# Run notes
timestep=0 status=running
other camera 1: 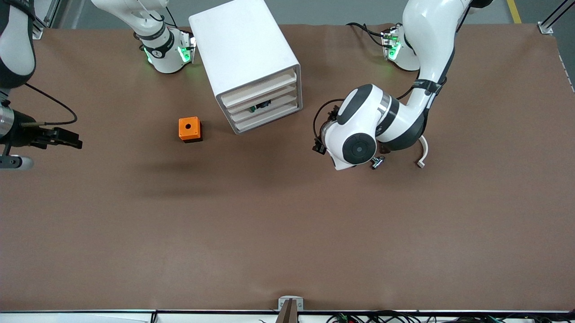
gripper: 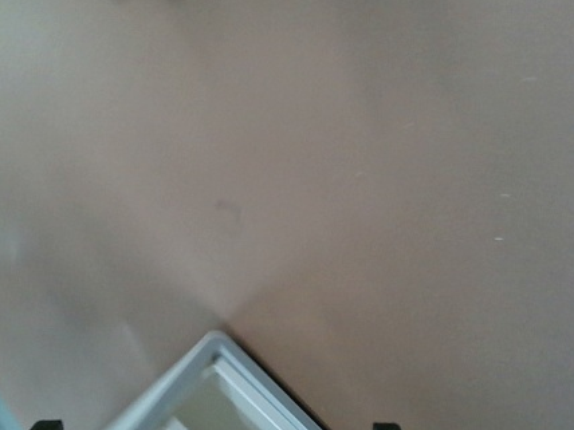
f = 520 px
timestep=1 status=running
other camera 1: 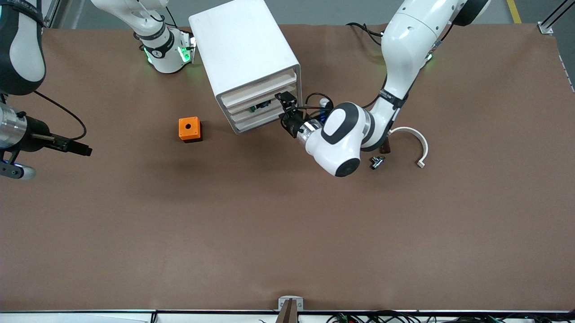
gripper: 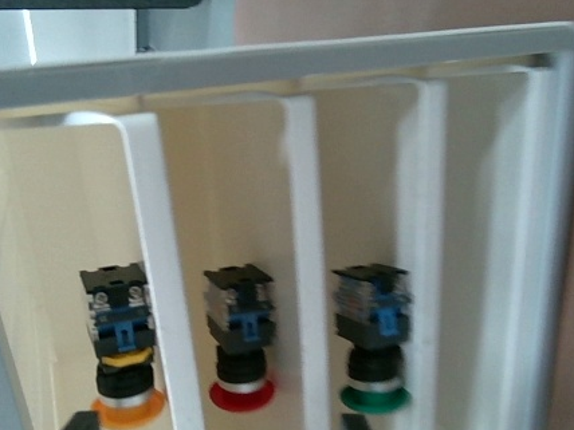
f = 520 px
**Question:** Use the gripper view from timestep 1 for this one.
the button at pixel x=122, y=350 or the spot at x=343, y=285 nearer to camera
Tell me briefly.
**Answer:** The button at pixel x=122, y=350, by the look of it.

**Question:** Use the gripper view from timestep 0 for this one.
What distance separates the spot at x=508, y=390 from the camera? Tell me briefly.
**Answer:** Somewhere near 32.8 centimeters.

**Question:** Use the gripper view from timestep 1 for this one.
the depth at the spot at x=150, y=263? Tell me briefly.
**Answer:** Around 17.2 centimeters.

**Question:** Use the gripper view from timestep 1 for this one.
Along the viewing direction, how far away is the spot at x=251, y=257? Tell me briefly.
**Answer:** Around 28.9 centimeters.

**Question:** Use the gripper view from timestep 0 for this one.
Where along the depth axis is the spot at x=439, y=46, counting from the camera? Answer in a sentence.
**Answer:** The camera is 26.8 centimeters from the spot at x=439, y=46.

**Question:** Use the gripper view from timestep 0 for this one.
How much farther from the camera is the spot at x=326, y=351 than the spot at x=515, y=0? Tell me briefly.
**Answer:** Approximately 13.4 centimeters.

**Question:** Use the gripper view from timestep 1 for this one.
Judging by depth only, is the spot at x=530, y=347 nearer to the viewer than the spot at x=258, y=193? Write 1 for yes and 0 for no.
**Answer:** 0

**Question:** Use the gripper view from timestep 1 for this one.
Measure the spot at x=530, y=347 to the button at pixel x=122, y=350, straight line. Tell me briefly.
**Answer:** Best guess: 23.0 centimeters.

